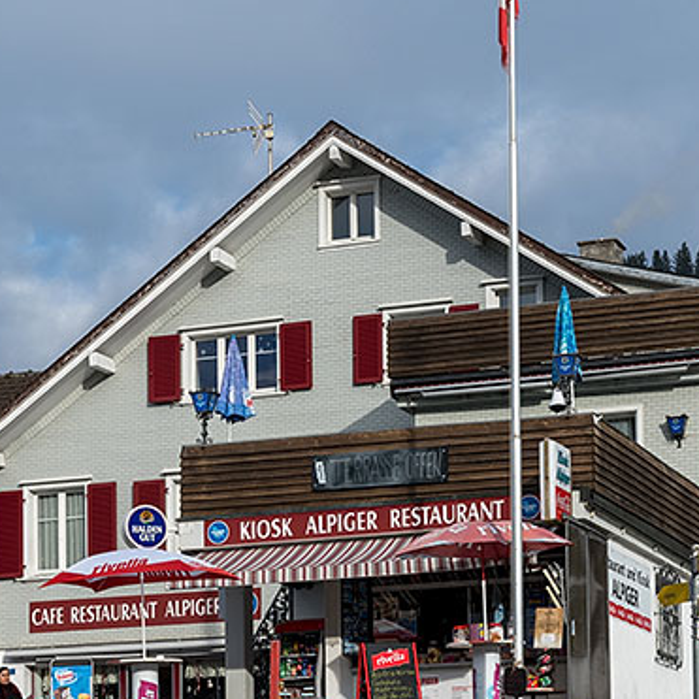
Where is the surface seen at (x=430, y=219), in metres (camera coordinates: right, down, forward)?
(1.40, -2.23, 33.73)

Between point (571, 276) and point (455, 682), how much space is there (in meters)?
8.97

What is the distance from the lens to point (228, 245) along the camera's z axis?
115 ft

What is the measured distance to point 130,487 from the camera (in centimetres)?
3533

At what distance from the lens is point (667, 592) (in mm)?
13346

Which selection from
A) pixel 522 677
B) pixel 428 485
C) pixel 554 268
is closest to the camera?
pixel 522 677

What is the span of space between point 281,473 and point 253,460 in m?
0.48

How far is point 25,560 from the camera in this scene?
117 ft

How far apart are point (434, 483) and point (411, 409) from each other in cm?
532

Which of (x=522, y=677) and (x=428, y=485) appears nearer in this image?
(x=522, y=677)

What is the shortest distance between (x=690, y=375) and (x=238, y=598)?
25.1 feet

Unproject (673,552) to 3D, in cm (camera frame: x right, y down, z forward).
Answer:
(451, 283, 2707)

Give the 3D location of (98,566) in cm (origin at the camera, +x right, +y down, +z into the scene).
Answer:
(-333, 288, 2602)

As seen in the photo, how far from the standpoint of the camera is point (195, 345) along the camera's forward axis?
35.7 metres

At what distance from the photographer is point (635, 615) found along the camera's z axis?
81.1 feet

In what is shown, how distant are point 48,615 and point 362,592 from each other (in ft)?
34.5

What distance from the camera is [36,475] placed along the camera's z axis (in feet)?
119

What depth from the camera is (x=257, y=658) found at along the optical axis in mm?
27382

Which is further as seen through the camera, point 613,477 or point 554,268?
point 554,268

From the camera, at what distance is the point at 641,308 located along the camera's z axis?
95.5 ft

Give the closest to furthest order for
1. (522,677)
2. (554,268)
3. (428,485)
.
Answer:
(522,677)
(428,485)
(554,268)

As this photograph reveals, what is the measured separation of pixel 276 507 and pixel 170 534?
26.7ft
